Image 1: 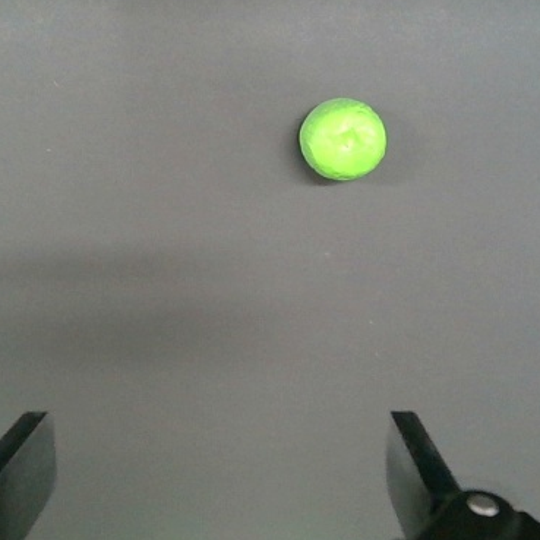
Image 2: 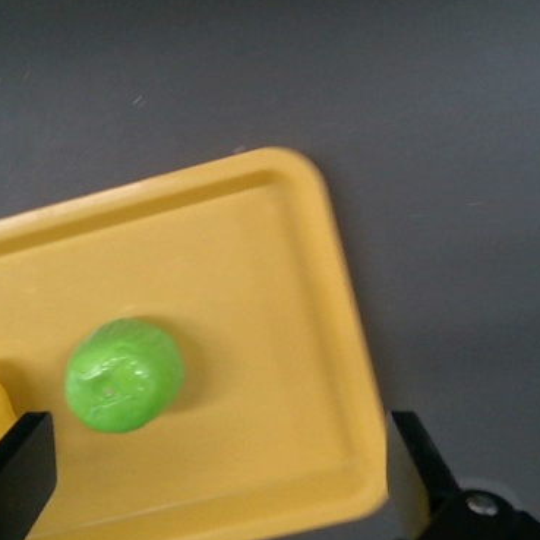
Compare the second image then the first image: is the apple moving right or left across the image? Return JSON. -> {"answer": "right"}
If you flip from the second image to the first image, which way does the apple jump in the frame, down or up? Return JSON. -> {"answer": "up"}
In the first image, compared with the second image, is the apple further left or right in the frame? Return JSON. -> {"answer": "right"}
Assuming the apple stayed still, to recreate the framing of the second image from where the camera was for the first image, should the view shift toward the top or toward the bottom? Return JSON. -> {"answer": "toward the top"}
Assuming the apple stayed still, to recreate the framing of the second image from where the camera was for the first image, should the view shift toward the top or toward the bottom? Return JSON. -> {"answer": "toward the top"}
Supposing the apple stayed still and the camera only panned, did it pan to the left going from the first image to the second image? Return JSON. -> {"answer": "no"}
